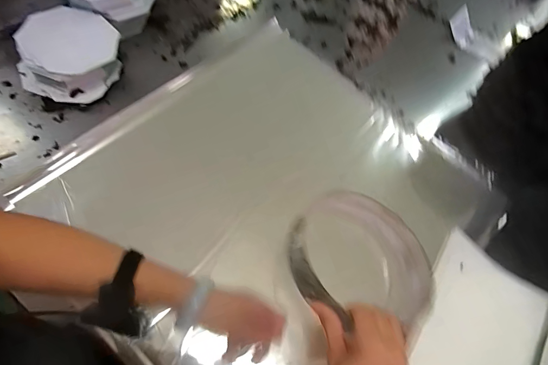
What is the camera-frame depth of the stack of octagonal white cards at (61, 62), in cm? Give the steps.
Edges: (13, 39), (120, 39)
Physical span across the view ≈ 19.3 cm
Span in pixels = 120 - 13 = 107 px
Focal length ≈ 340 px
Depth = focal length × physical span / span in pixels = 340 × 19.3 / 107 = 61.3 cm
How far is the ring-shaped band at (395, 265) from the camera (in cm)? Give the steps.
Edges: (346, 191), (346, 329)
Physical span across the view ≈ 17.7 cm
Span in pixels = 329 - 191 = 138 px
Depth = focal length × physical span / span in pixels = 340 × 17.7 / 138 = 43.6 cm
